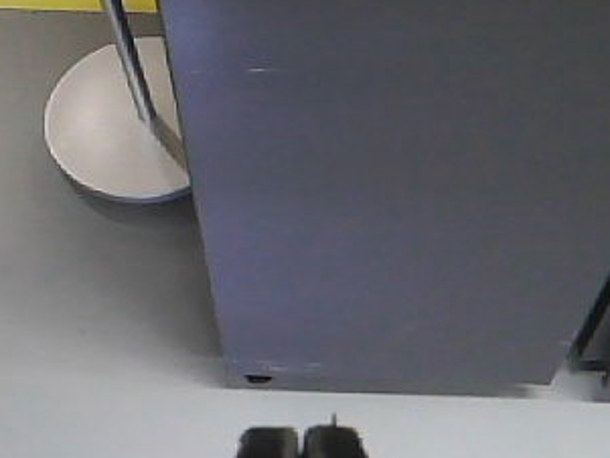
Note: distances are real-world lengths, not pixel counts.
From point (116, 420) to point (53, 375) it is 10.0 centimetres.
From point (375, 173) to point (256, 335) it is 31.6 centimetres.
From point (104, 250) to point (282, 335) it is 34.3 centimetres.
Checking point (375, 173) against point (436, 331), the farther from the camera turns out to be point (436, 331).
